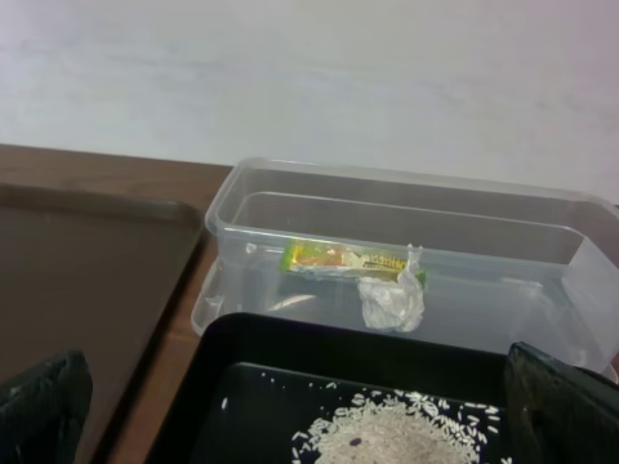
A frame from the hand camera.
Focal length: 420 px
Estimate, in the real 3D scene, the distance from the spot at pixel (221, 206) to the spot at pixel (448, 103). A rough figure will do.
Approx. 0.37 meters.

Estimate, in the real 3D scene, the distance from the spot at pixel (343, 374) to the spot at pixel (45, 204). A rough figure will do.
Approx. 0.39 meters.

Could you estimate how far the spot at pixel (343, 374) is from the camera? A rough figure will do.
Approx. 0.29 meters.

What's the straight distance from the spot at pixel (486, 87) over to the spot at pixel (530, 320)? A rough figure will do.
Approx. 0.33 meters.

